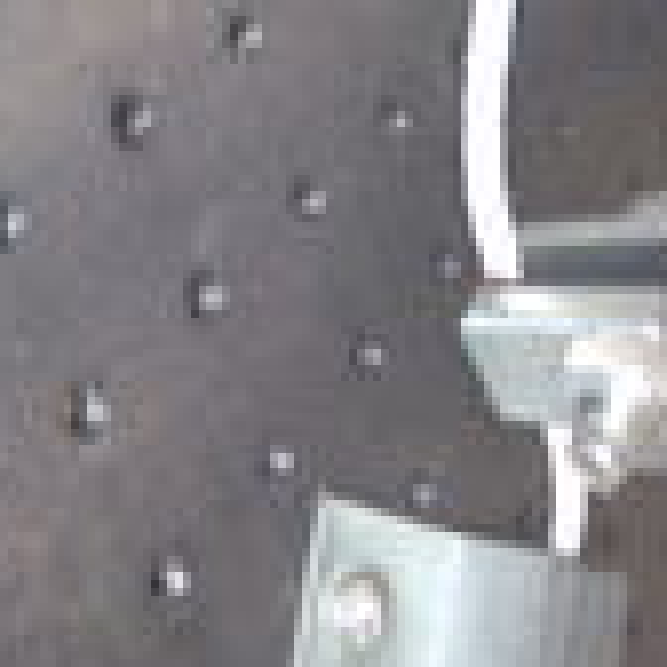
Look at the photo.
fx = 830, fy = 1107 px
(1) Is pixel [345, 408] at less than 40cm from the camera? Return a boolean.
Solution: True
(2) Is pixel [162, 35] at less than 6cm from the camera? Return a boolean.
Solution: False
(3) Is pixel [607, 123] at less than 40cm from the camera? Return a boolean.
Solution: True
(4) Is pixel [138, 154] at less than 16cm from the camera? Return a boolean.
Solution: True
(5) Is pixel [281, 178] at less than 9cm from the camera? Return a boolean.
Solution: False
